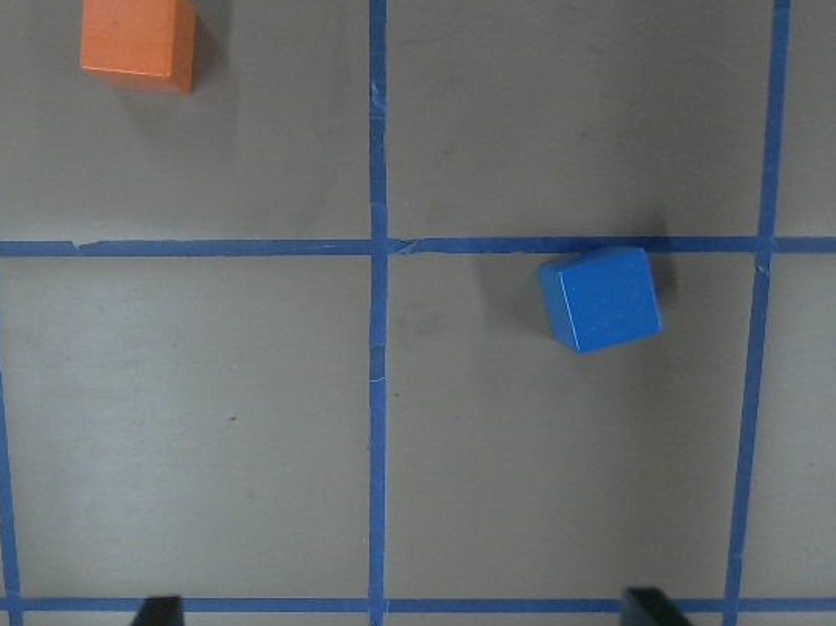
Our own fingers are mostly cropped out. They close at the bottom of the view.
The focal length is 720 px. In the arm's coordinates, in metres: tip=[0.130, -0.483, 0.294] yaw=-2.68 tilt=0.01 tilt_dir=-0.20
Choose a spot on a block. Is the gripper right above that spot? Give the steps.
Block: at (136, 23)
Going straight down, the gripper lands at: (371, 395)
Offset right in the picture ≈ -0.121 m
Offset up in the picture ≈ 0.213 m
Picture right, in the arm's axes = (cos(yaw), sin(yaw)) = (cos(-2.68), sin(-2.68)) = (-0.895, -0.445)
Picture up, in the arm's axes = (-sin(yaw), cos(yaw)) = (0.445, -0.895)
Move = offset right × picture right + offset up × picture up = -0.121 × (-0.895, -0.445) + 0.213 × (0.445, -0.895) = (0.203, -0.137) m
Target = tip + move = (0.130, -0.483) + (0.203, -0.137) = (0.333, -0.620) m
Length of the move = √(0.203² + (-0.137)²) = 0.245 m
Lined up (within 0.02 m)? 0.245 ≥ 0.02, so no
